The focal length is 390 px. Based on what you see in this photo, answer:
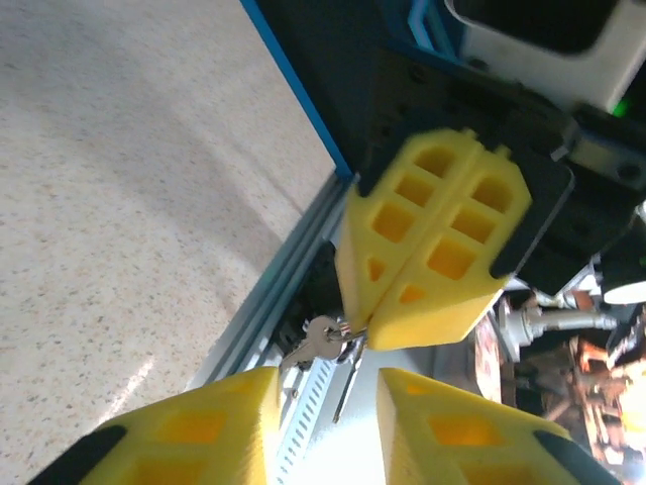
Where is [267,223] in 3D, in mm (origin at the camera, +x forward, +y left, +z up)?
(508, 71, 23)

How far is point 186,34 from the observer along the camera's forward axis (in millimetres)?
479

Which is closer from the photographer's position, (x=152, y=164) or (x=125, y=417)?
(x=125, y=417)

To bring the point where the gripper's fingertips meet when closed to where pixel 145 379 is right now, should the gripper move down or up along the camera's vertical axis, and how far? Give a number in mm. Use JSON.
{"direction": "down", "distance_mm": 80}

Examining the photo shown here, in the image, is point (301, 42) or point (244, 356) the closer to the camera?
point (244, 356)

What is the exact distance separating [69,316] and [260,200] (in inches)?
10.52

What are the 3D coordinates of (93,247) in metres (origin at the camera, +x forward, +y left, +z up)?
(0.320, 0.189, -0.004)

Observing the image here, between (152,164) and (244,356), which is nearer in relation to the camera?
(152,164)

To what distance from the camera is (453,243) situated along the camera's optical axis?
10.6cm

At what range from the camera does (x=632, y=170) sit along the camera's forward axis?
0.406 feet

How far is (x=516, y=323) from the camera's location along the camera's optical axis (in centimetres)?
126.8

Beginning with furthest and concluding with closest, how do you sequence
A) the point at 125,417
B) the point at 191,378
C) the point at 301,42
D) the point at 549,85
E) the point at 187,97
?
1. the point at 301,42
2. the point at 187,97
3. the point at 191,378
4. the point at 549,85
5. the point at 125,417

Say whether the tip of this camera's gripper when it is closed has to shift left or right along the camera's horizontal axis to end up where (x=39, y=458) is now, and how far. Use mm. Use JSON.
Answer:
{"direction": "left", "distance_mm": 187}

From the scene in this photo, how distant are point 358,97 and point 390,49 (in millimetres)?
584

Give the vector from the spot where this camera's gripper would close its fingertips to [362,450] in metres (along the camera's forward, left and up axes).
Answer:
(0.453, -0.055, -0.256)

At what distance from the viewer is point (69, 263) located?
30.2 centimetres

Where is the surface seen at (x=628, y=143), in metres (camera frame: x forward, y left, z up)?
(0.122, -0.096, 0.031)

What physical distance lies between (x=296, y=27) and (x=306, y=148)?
20.9cm

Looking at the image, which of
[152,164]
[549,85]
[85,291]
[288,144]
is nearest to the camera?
[549,85]

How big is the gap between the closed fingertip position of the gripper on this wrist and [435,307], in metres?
0.034

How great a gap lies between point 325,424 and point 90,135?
0.414 m

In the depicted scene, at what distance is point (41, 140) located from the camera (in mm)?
310

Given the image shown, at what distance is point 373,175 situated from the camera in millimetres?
117

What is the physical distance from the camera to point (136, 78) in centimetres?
40.1

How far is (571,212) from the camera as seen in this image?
13.3cm

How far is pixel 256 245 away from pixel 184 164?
12.6 cm

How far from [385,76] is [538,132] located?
2.21 inches
